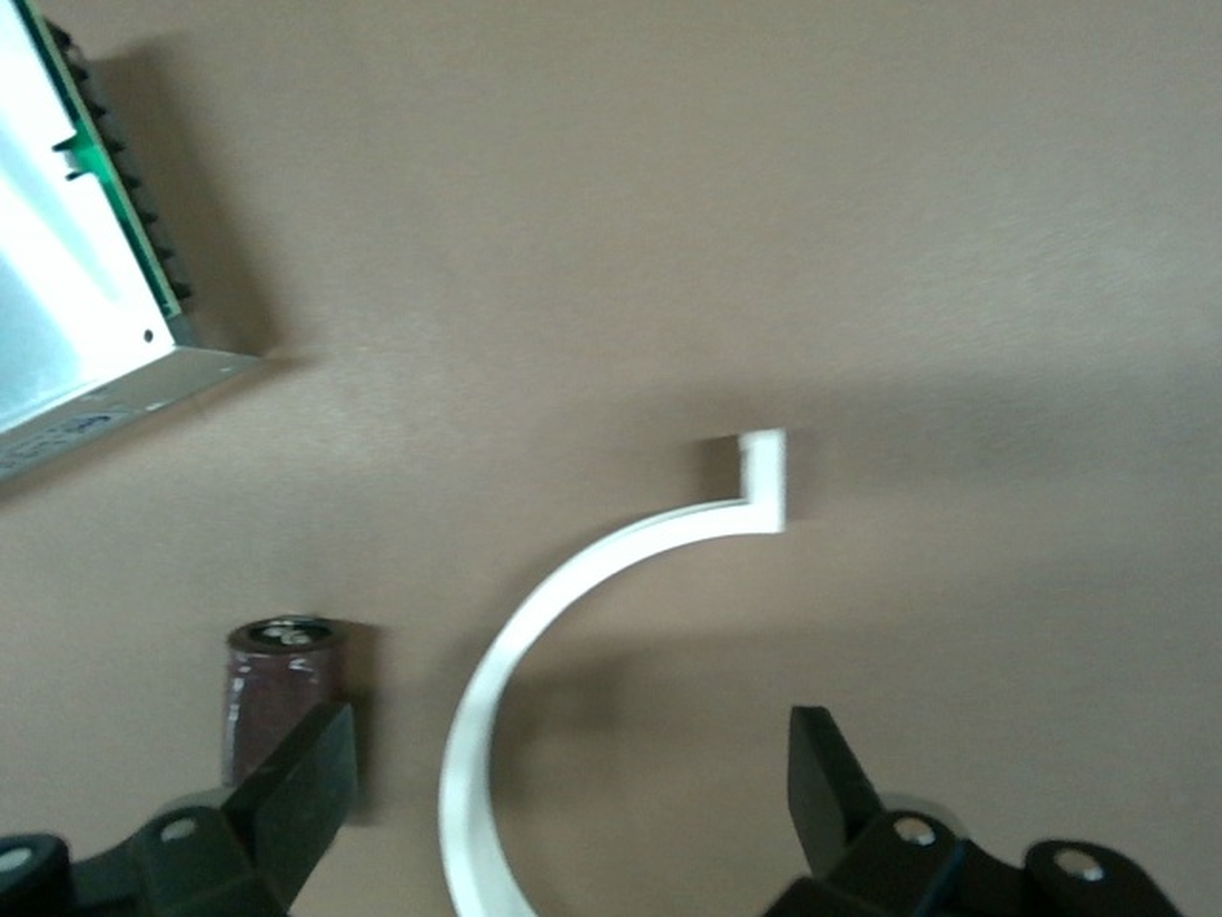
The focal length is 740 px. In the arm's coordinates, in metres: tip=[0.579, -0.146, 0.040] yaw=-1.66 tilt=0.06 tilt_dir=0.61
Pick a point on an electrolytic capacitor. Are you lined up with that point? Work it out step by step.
Electrolytic capacitor: pixel (283, 692)
Where the gripper would land: (586, 678)
Error right in the picture: about -0.077 m
Error up in the picture: about 0.004 m
Picture right, in the arm's axes = (cos(yaw), sin(yaw)) = (cos(-1.66), sin(-1.66)) = (-0.089, -0.996)
Picture up, in the arm's axes = (-sin(yaw), cos(yaw)) = (0.996, -0.089)
Move = error right * picture right + error up * picture up = -0.077 * (-0.089, -0.996) + 0.004 * (0.996, -0.089) = (0.011, 0.076) m
Goal = tip + move = (0.579, -0.146) + (0.011, 0.076) = (0.590, -0.070) m
Length of the move = sqrt(0.011^2 + 0.076^2) = 0.077 m
Lined up (within 0.02 m)? 0.077 >= 0.02, so no
